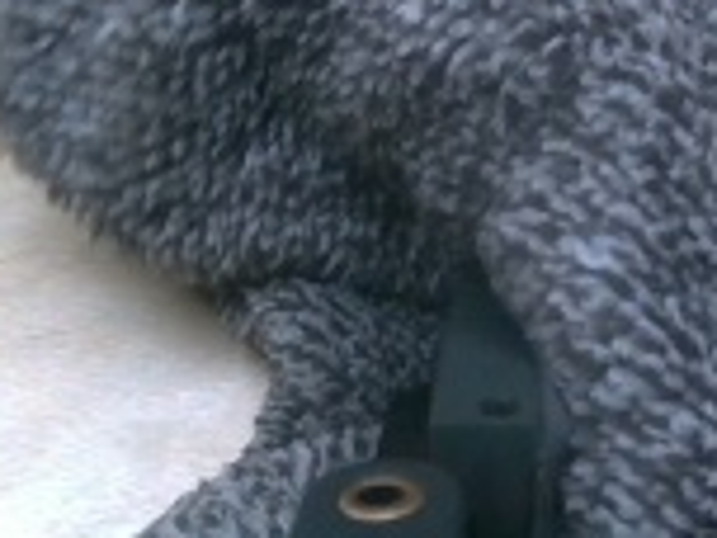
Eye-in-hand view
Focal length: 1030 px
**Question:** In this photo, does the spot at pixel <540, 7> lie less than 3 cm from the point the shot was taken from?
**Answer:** No.

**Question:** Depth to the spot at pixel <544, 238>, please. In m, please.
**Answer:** Depth: 0.075 m.

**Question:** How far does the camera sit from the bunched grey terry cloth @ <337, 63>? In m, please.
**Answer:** That's 0.083 m.

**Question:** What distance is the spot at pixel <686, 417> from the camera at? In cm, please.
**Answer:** I'd say 6.7 cm.

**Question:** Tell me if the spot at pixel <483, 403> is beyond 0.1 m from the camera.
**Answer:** No.

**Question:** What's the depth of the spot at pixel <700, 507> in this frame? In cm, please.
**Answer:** I'd say 6.4 cm.

